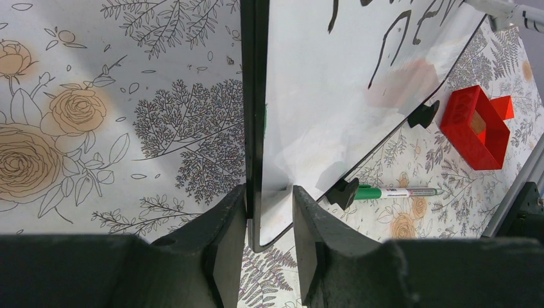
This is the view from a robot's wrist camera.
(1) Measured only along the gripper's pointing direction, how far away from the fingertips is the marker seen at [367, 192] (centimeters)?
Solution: Approx. 6.0 cm.
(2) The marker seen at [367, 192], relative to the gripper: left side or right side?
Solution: Right.
